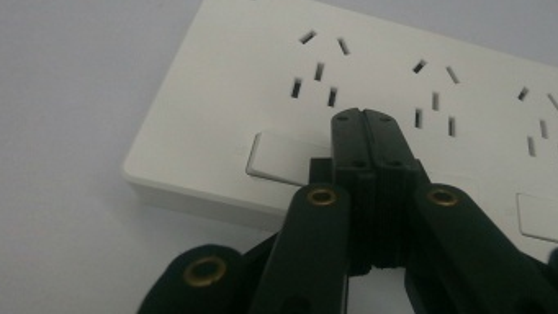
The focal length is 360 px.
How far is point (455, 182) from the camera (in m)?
0.115
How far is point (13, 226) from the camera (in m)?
0.107
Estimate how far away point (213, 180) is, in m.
0.101
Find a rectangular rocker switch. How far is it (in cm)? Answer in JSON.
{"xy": [277, 157], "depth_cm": 10.6}
